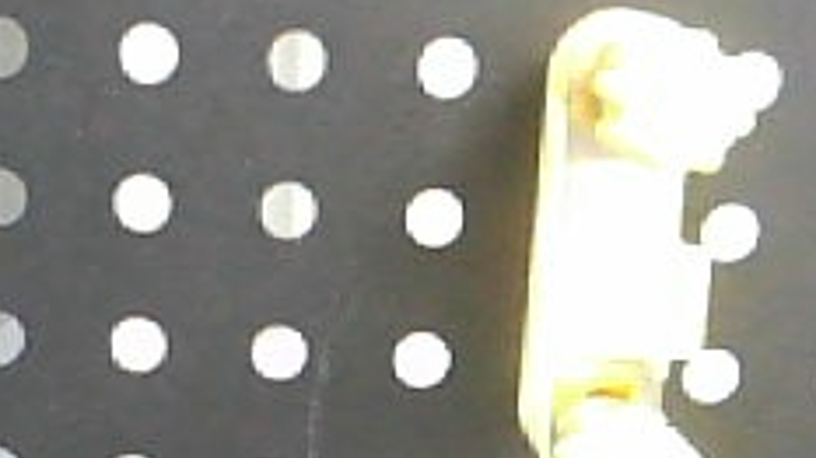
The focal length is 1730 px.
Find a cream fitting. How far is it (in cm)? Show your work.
Position in the image: (628, 284)
Endpoints: (526, 268), (710, 293)
Size in the image = sqrt((710 - 526)^2 + (293 - 268)^2) = 186 px
True size ≈ 1.9 cm
Distance = focal length * true size / size in the image = 1730 * 1.9 / 186 = 17.7 cm
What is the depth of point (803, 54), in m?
0.18
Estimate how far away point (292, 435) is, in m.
0.19
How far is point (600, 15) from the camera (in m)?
0.18
